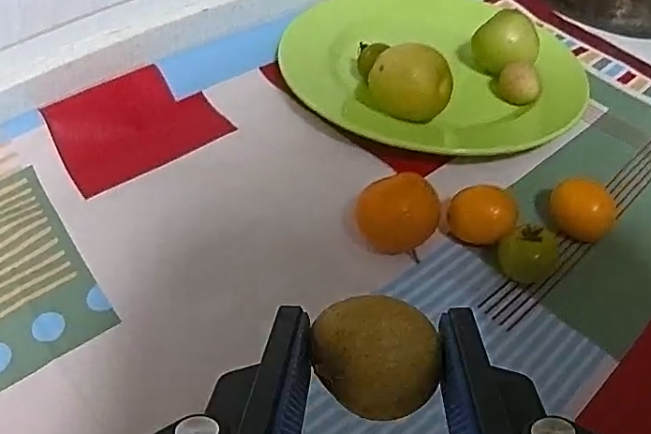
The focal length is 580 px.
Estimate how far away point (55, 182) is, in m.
0.301
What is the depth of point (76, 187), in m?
0.301
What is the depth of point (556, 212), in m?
0.296
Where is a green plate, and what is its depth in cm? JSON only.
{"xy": [320, 41], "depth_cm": 41.4}
